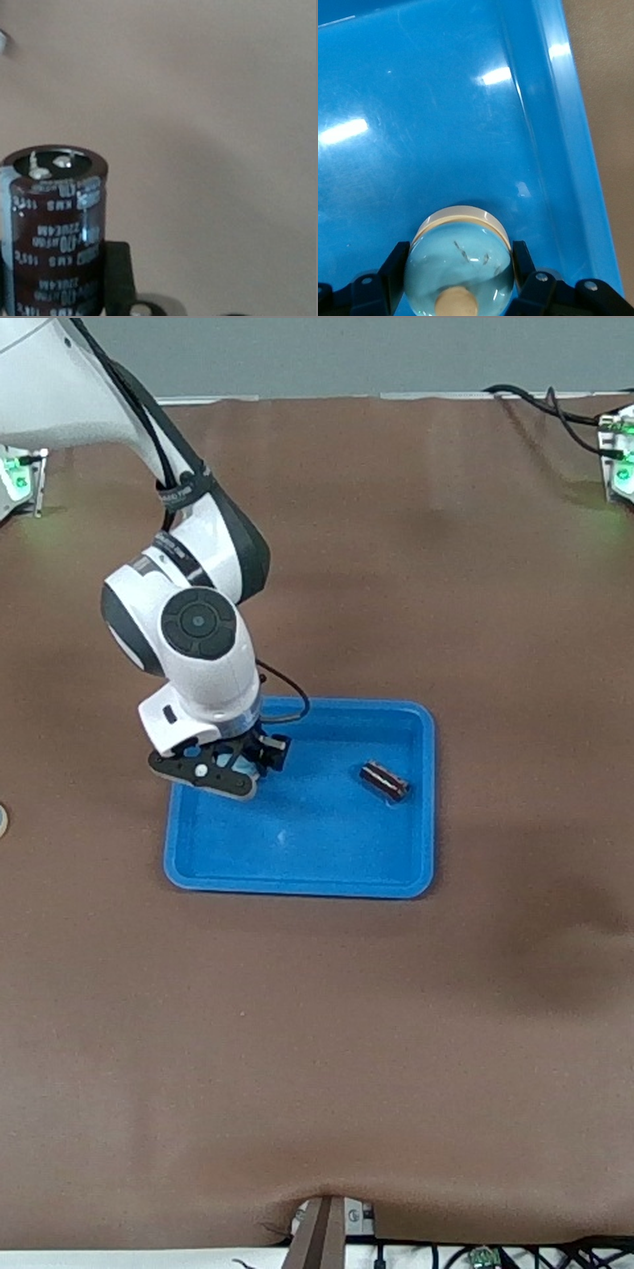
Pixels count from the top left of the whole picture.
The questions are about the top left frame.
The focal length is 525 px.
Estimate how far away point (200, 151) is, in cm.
25.6
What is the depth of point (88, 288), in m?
0.15
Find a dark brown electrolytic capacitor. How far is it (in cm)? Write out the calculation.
Location: (50, 243)
Edge pixels: (2, 241), (103, 241)
Span in pixels = 103 - 2 = 101 px
Physical span ≈ 2.8 cm
Depth = focal length · physical span / span in pixels = 525 · 2.8 / 101 = 14.6 cm
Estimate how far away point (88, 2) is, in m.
0.24
